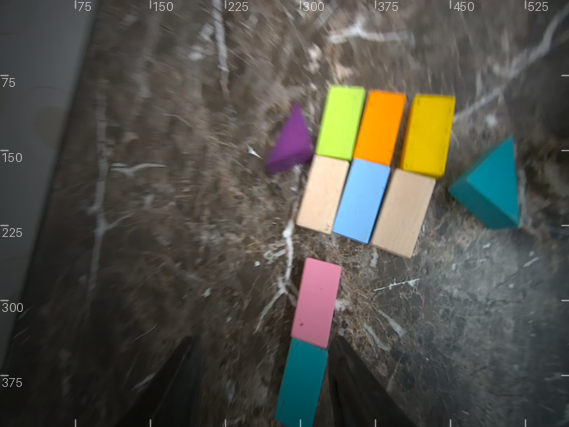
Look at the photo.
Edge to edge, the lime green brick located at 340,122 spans 32 millimeters.
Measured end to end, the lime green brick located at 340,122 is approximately 62 millimeters.
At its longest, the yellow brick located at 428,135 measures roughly 63 millimeters.
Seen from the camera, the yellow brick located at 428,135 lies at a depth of 188 millimeters.
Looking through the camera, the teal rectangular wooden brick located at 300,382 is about 186 millimeters away.
